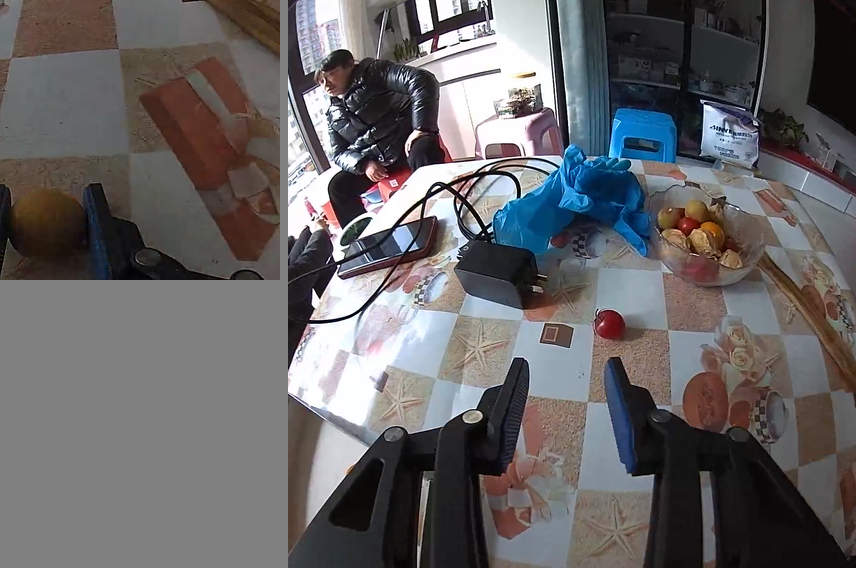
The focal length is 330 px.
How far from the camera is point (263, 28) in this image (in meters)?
0.17

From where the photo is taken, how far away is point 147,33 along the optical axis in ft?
0.62

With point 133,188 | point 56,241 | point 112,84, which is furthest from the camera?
point 112,84

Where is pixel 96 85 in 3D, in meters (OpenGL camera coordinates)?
(-0.022, 0.028, -0.166)

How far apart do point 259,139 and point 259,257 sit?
54 mm

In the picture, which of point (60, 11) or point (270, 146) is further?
point (60, 11)

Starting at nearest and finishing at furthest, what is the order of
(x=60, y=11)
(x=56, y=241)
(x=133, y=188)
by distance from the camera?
(x=56, y=241) → (x=133, y=188) → (x=60, y=11)

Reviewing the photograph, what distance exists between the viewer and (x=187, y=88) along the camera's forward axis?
16.6 cm

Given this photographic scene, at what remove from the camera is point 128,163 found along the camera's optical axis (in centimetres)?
14.3

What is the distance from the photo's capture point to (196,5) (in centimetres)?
20.4

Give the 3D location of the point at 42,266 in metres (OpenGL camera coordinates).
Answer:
(-0.035, -0.049, -0.117)

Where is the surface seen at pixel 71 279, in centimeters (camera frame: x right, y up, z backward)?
(-2.3, -5.3, -11.6)

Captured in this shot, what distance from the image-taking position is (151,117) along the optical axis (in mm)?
156

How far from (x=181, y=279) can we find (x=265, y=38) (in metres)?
0.15

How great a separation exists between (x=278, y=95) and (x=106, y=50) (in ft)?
0.32

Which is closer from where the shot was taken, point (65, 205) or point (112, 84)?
point (65, 205)

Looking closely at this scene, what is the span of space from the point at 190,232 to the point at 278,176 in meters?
0.05

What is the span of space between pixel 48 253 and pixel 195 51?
13.2cm

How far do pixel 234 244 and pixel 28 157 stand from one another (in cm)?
9.6

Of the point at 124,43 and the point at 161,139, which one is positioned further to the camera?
the point at 124,43

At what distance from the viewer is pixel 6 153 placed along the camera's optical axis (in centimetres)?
14.2

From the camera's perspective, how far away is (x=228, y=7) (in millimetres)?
189

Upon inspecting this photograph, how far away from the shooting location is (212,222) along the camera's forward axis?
130 mm
